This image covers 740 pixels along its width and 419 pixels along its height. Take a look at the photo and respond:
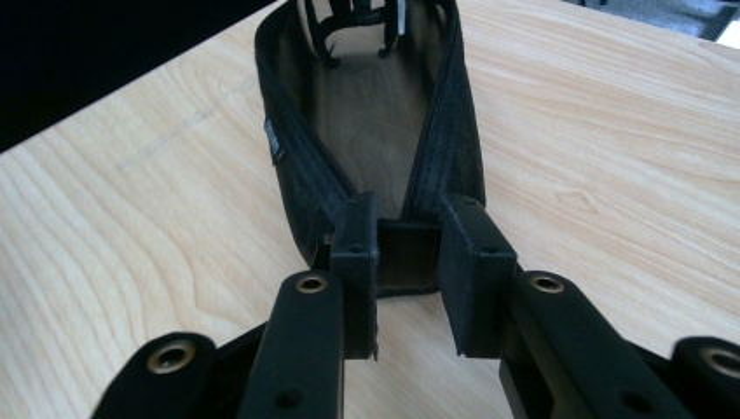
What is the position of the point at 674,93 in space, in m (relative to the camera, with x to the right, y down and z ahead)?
(0.198, -0.076, 0.242)

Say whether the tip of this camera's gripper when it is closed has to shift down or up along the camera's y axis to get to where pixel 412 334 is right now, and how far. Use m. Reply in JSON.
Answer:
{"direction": "down", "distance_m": 0.045}

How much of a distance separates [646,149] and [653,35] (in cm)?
12.7

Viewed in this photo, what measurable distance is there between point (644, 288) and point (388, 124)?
0.160 meters

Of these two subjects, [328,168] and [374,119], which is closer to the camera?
[328,168]

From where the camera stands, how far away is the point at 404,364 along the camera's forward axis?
0.156 metres

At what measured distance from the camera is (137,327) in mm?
173

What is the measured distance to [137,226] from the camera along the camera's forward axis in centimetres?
20.8

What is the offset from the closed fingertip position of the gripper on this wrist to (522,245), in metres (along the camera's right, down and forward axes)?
(0.067, 0.009, 0.073)

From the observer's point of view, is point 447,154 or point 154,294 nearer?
point 447,154

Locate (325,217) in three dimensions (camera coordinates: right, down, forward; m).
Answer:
(-0.013, 0.002, 0.117)

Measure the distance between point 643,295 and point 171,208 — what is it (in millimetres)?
241

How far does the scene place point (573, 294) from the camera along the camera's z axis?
0.070 metres

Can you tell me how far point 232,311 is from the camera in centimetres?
17.5

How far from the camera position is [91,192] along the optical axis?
0.225 metres

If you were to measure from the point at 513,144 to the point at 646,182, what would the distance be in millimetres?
72

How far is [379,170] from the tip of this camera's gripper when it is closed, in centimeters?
11.0

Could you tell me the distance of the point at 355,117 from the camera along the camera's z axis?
24.6 centimetres

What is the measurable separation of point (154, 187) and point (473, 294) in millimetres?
211

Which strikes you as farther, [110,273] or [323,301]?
[110,273]

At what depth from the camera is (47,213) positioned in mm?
218

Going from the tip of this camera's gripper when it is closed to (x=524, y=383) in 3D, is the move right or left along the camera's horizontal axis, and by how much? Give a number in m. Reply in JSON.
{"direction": "right", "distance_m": 0.020}

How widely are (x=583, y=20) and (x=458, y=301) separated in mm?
315

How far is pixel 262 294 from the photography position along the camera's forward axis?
17.9cm

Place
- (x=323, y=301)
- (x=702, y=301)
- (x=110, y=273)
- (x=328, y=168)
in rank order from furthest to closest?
1. (x=110, y=273)
2. (x=702, y=301)
3. (x=328, y=168)
4. (x=323, y=301)

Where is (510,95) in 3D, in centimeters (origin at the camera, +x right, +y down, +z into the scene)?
(9.5, -7.7, 25.2)

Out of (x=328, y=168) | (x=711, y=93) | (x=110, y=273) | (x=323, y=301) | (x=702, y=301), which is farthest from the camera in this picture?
(x=711, y=93)
